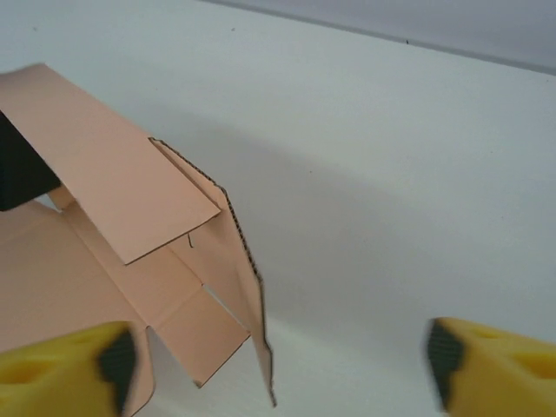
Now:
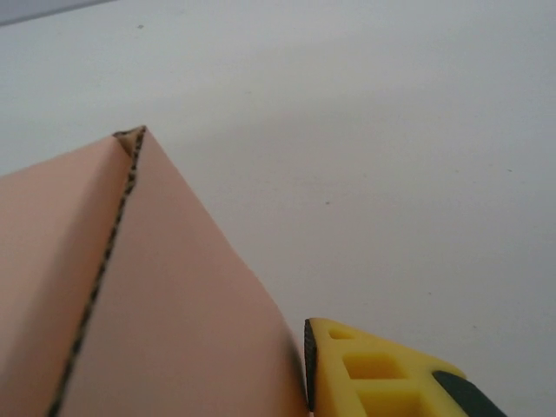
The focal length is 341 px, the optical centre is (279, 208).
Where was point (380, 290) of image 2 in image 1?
[326, 223]
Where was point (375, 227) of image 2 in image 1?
[336, 193]
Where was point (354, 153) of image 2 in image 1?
[341, 154]
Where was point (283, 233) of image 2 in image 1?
[285, 179]
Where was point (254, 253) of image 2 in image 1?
[265, 183]
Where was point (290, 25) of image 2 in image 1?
[334, 71]
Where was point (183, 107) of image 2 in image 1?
[250, 91]
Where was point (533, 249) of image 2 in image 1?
[409, 229]
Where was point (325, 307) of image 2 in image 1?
[294, 221]
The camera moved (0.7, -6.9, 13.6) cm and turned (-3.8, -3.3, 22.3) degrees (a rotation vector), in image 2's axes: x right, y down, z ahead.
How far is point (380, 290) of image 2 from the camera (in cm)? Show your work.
In image 1: (326, 223)
Lens distortion: small
Without the rotation = (326, 223) rotated by (3.8, 3.3, -22.3) degrees = (344, 178)
Disparity in y = 178 - 290 = -112 px
Pixels from centre = 178 - 208 = -30 px
Depth = (focal length * move down - pixels from centre * move ahead) / disparity = (341 * (-6.9) - (-30) * 13.6) / (-112) = (-2352.9 - (-408)) / (-112) = -1944.9 / (-112) = 17.4 cm
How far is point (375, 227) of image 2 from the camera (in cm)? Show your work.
In image 1: (336, 193)
Lens distortion: small
Without the rotation = (336, 193) rotated by (3.8, 3.3, -22.3) degrees = (342, 146)
Disparity in y = 146 - 227 = -81 px
Pixels from centre = 146 - 208 = -62 px
Depth = (focal length * move down - pixels from centre * move ahead) / disparity = (341 * (-6.9) - (-62) * 13.6) / (-81) = (-2352.9 - (-843.2)) / (-81) = -1509.7 / (-81) = 18.6 cm
